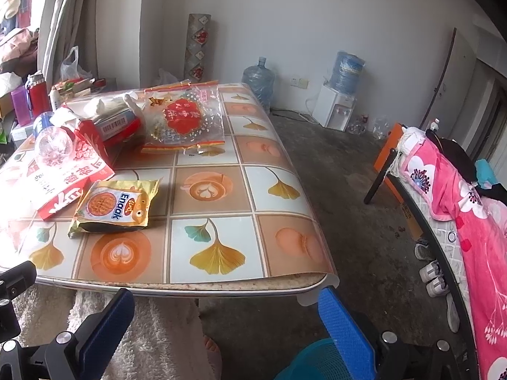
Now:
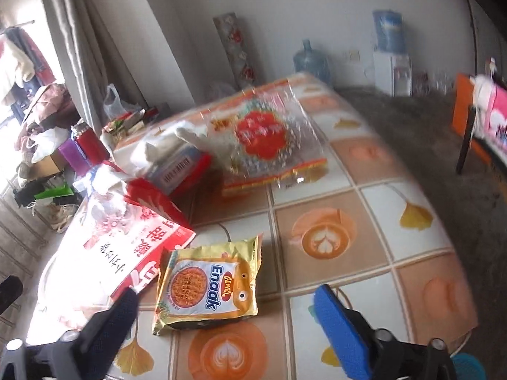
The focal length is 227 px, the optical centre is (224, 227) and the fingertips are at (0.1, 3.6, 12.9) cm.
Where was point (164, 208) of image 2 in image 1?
[98, 148]
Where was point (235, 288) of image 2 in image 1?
[135, 208]
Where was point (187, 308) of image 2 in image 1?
[98, 216]
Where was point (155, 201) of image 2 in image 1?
[94, 140]
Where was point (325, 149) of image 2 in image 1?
[228, 136]
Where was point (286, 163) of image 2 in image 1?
[194, 139]
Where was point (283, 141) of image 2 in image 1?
[197, 124]
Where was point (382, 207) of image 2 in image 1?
[257, 179]
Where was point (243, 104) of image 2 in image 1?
[177, 92]
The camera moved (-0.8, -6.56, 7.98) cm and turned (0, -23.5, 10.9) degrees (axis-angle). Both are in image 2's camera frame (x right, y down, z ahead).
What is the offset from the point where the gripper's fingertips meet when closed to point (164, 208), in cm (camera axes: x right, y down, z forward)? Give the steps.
Same point in image 1: (98, 148)
Lens distortion: too large to triangulate
Depth by eye ≈ 23.0 cm
Right of the camera = (x − centre x) × depth ÷ focal length = (164 − 224) × 23.0 ÷ 227 = -6.1 cm
Down from the camera = (y − centre y) × depth ÷ focal length = (208 − 227) × 23.0 ÷ 227 = -1.9 cm
Offset = (right, down, depth) − fingertips = (-6.1, -1.9, 23.0) − (0.1, 3.6, 12.9) = (-6.2, -5.5, 10.1) cm
Would closing now pinch that exact spot? no
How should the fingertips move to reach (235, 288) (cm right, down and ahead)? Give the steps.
Same point in image 1: (135, 208)
Lens distortion: small
With the camera's turn undone = (135, 208) rotated by (0, 23.5, -10.9) degrees = (230, 217)
Disparity in y = 217 − 288 = -71 px
Pixels from centre = 217 − 227 = -10 px
Depth = (focal length × move down − pixels from centre × move ahead) ÷ disparity = (227 × (-6.56) − (-10) × 7.98) ÷ (-71) = (-1489.12 − (-79.8)) ÷ (-71) = -1409.32 ÷ (-71) = 19.8 cm
Right of the camera = (x − centre x) × depth ÷ focal length = (235 − 224) × 19.8 ÷ 227 = 1.0 cm
Down from the camera = (y − centre y) × depth ÷ focal length = (288 − 227) × 19.8 ÷ 227 = 5.3 cm
Offset = (right, down, depth) − fingertips = (1.0, 5.3, 19.8) − (0.1, 3.6, 12.9) = (0.9, 1.7, 6.9) cm
Would closing now pinch that exact spot? no
